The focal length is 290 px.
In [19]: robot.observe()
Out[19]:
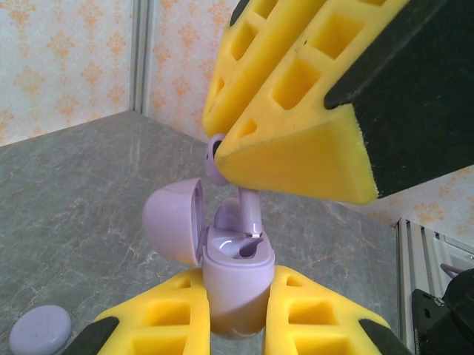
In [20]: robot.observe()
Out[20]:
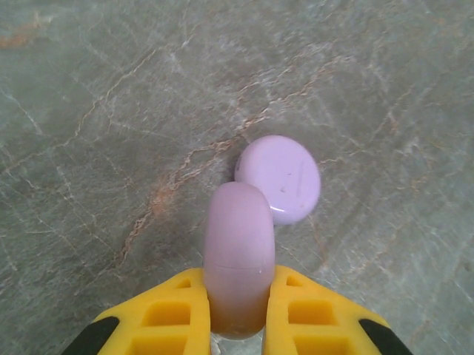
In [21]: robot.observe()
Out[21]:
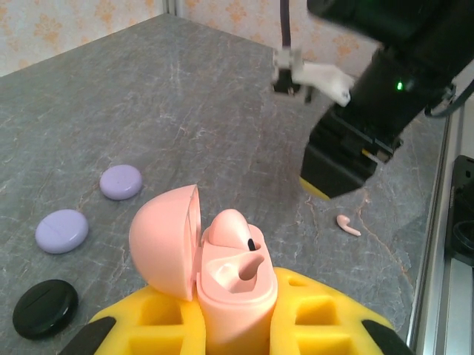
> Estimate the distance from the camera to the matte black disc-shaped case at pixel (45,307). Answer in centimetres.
24.6 centimeters
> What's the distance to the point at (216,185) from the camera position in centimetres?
37.9 centimeters
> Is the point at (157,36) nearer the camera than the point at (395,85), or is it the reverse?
the point at (395,85)
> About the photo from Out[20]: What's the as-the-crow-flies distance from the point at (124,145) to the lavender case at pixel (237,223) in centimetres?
8.9 centimeters
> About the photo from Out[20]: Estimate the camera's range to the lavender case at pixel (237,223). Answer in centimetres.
7.7 centimeters
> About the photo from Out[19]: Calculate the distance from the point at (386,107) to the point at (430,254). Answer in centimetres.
61.9 centimeters
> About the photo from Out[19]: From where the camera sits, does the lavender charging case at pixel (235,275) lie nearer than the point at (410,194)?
yes
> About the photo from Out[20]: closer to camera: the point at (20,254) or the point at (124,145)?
the point at (20,254)
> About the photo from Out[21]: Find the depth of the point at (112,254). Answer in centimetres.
30.4 centimeters
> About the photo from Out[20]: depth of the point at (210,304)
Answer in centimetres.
7.5 centimeters
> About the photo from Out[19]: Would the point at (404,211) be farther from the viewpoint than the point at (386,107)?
yes
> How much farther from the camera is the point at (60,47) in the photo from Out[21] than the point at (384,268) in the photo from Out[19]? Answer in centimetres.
11.3 centimeters
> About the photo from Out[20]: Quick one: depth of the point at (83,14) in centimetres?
15.0 centimeters
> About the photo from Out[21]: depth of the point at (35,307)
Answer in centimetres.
24.5 centimeters
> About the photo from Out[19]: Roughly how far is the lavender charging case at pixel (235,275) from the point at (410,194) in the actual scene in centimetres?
65.0 centimeters
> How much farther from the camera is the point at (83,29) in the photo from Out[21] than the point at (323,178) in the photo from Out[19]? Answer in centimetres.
55.8 centimeters
